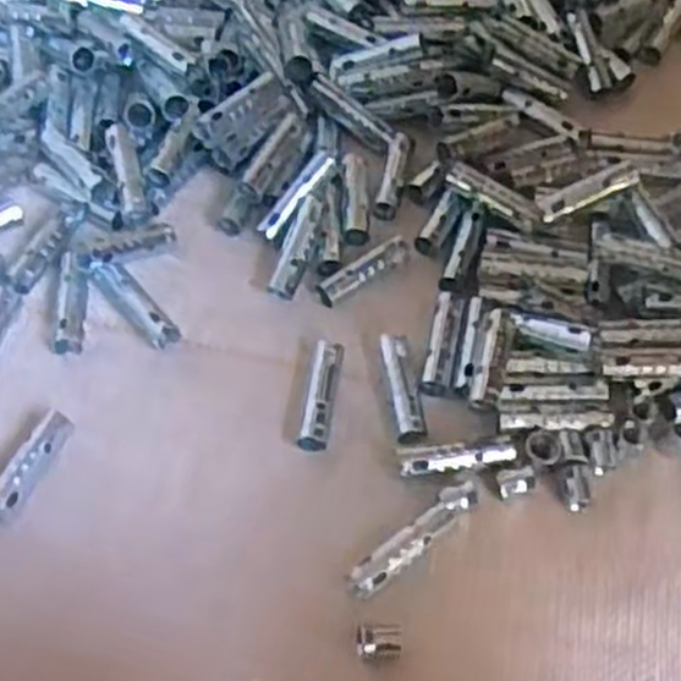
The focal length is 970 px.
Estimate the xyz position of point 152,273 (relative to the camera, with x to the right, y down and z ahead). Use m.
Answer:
(-0.069, -0.025, 0.357)

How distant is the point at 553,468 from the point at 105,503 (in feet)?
0.47

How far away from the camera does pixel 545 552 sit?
301 mm

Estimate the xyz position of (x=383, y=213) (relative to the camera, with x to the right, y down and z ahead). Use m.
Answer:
(0.017, -0.049, 0.374)

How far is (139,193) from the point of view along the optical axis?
361mm

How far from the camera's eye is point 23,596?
0.29 meters

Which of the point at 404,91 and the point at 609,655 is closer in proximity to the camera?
the point at 609,655

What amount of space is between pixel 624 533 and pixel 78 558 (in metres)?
0.17

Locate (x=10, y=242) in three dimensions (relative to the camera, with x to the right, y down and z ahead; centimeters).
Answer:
(-12.0, -3.5, 35.7)

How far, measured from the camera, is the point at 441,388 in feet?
1.07

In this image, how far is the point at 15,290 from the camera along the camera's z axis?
0.35 m

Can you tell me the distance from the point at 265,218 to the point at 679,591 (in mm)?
193

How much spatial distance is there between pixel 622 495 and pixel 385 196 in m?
0.14

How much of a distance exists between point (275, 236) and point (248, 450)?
0.276ft

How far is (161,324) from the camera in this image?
0.34m

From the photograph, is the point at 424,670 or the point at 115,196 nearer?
the point at 424,670

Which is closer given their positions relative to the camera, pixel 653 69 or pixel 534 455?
pixel 534 455

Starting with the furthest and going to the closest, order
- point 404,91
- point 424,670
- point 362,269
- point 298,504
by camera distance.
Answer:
1. point 404,91
2. point 362,269
3. point 298,504
4. point 424,670

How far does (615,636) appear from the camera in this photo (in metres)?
0.29

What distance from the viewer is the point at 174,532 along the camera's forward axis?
11.95 inches

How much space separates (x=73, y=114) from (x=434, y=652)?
253 millimetres

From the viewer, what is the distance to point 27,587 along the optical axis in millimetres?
295

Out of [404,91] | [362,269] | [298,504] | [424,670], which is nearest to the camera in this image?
[424,670]
